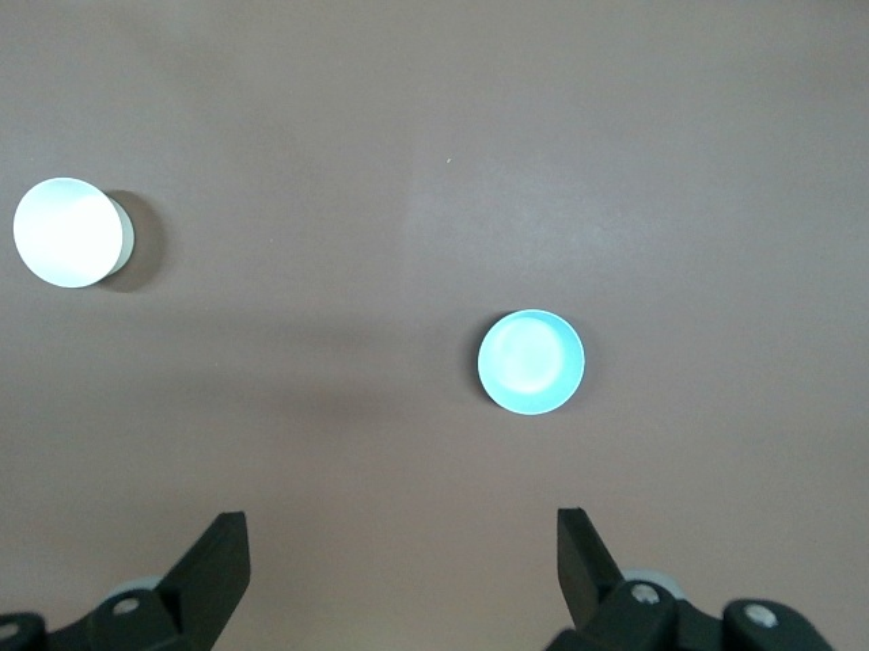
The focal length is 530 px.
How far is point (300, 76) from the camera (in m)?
0.598
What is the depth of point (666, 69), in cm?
59.1
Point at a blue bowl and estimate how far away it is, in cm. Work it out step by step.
Location: (532, 356)
Edge pixels: (478, 362), (584, 362)
Span in pixels = 584 - 478 = 106 px
Real span ≈ 12.1 cm
Depth = focal length · real span / span in pixels = 530 · 12.1 / 106 = 60.5 cm
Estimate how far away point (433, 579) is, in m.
0.664
